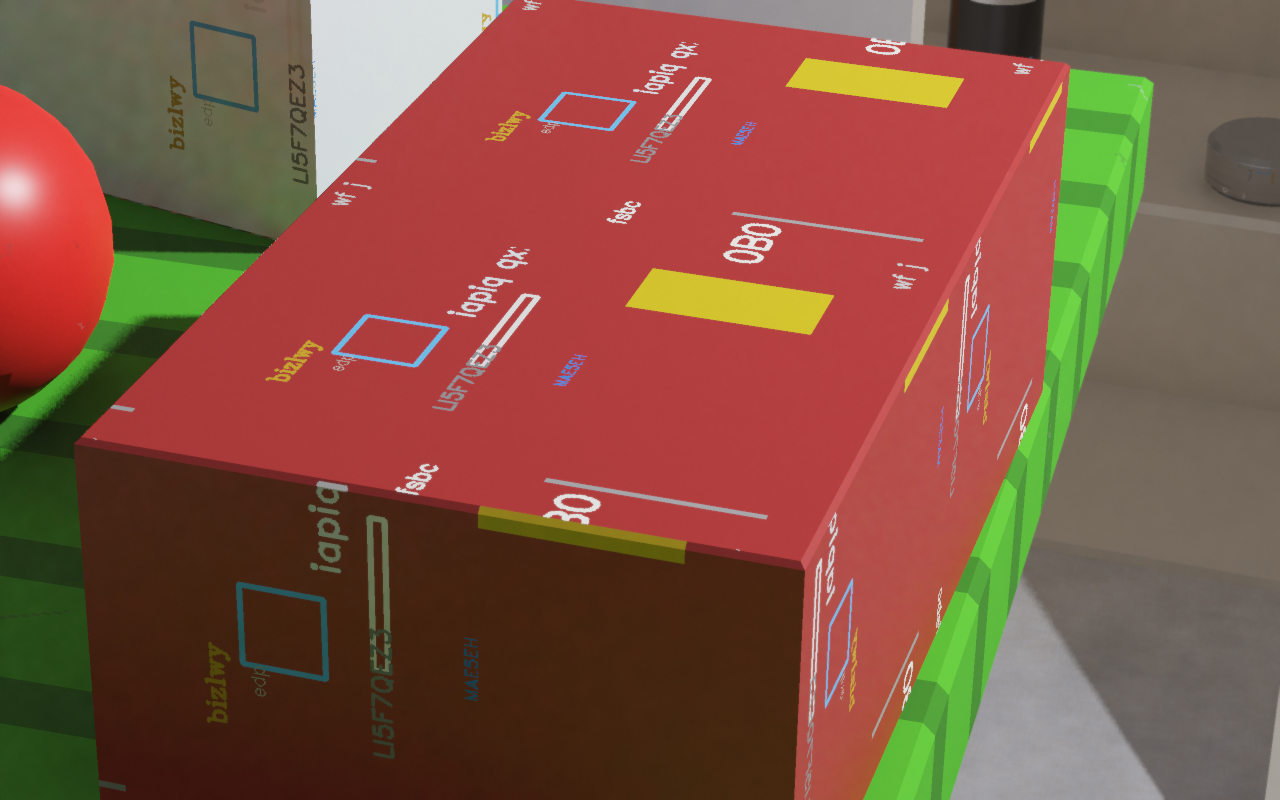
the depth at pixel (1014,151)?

About 50.9 cm

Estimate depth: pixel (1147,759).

About 213.4 cm

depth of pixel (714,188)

About 49.5 cm

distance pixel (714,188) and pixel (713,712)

About 11.2 cm

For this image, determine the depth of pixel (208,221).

About 63.2 cm

